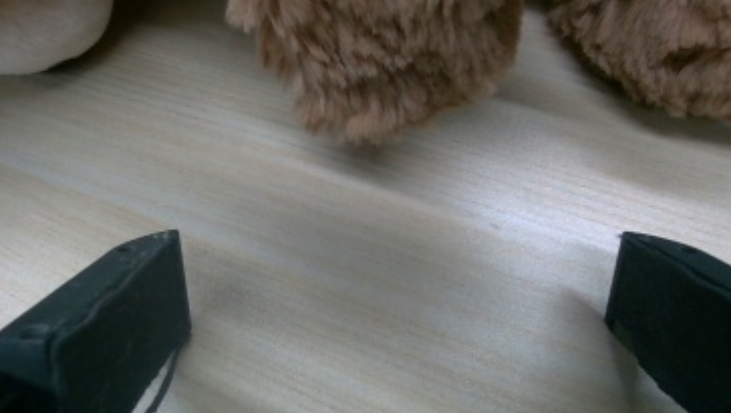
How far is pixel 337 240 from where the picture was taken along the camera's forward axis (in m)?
0.108

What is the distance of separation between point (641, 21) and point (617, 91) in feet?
0.080

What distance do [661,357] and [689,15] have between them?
0.259 ft

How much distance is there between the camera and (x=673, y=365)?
7.1 centimetres

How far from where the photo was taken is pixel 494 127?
4.92 inches

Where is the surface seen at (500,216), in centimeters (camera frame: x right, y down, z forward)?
(3.4, 0.3, 11.1)

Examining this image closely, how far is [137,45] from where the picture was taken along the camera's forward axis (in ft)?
0.459

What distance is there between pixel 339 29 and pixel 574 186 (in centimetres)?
7.7

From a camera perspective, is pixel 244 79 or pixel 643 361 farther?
pixel 244 79

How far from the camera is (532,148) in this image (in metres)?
0.122

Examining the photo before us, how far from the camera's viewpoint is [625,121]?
126 mm

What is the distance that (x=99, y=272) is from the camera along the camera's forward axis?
6.5cm

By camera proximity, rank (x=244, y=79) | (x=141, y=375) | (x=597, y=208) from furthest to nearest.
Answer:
(x=244, y=79)
(x=597, y=208)
(x=141, y=375)

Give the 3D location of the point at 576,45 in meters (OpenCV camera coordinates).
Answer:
(0.067, -0.051, 0.140)

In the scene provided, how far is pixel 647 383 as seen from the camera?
0.304ft

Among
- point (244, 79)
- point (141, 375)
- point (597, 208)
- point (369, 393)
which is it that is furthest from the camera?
point (244, 79)

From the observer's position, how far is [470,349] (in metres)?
0.096

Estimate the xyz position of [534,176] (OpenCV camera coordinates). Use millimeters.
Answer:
(45, -8, 117)

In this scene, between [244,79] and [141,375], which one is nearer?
[141,375]

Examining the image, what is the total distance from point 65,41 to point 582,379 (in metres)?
0.153

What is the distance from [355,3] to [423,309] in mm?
65

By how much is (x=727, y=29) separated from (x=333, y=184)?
0.096 meters

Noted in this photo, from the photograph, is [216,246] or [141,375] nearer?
[141,375]
